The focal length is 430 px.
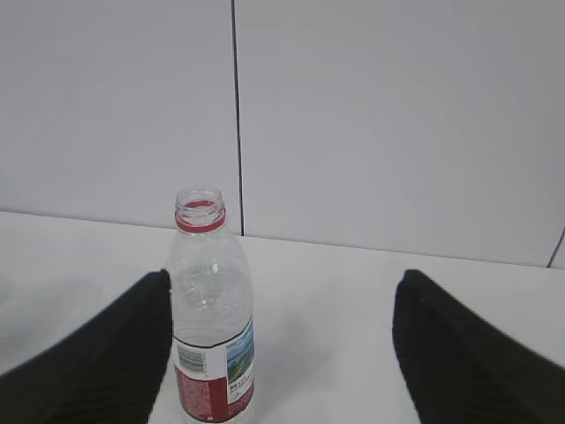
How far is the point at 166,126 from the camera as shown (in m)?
0.529

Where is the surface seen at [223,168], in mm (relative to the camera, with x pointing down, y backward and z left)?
(-35, -549, 77)

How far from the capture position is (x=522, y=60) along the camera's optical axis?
43.4 cm

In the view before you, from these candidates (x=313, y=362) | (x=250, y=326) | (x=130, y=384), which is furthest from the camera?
(x=313, y=362)

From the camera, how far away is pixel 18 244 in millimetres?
573

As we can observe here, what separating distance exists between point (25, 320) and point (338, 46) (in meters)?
0.441

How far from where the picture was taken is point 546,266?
0.559 metres

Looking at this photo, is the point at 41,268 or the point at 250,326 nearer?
the point at 250,326

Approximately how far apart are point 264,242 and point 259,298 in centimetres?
10.2

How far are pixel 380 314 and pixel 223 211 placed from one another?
0.283 meters

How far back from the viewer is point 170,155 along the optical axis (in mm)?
551

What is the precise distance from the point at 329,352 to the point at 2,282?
0.389 m

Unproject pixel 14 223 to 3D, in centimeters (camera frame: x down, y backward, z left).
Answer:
(3.8, -61.2, 37.8)

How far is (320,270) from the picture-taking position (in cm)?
54.3

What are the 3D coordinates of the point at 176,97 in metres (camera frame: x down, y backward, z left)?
(-0.114, -0.506, 0.126)

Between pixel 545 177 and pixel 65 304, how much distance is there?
55.9 centimetres

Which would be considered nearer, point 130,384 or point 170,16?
point 130,384

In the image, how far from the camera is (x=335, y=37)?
0.446 metres

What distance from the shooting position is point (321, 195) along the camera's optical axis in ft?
1.803

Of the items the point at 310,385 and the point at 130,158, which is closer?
the point at 310,385

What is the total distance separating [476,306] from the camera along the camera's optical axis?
0.498 meters

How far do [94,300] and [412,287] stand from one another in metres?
0.470

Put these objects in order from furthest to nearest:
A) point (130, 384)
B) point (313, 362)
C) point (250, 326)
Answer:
point (313, 362)
point (250, 326)
point (130, 384)
